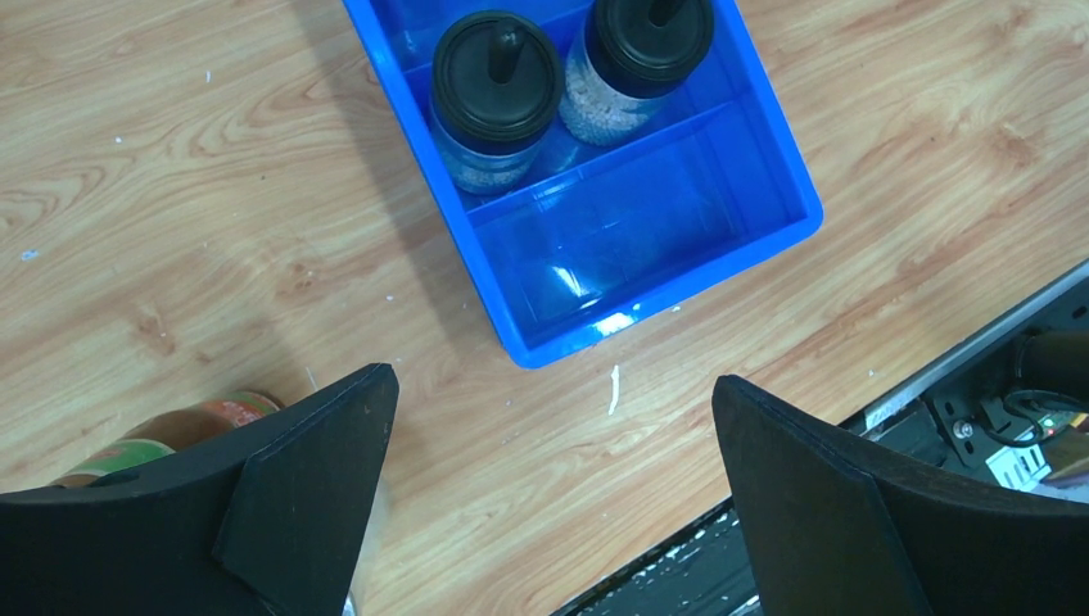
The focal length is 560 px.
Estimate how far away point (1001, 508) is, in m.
0.060
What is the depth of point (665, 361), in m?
0.389
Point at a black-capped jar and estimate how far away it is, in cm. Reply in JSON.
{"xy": [497, 69], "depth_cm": 23.8}
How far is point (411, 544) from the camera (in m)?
0.355
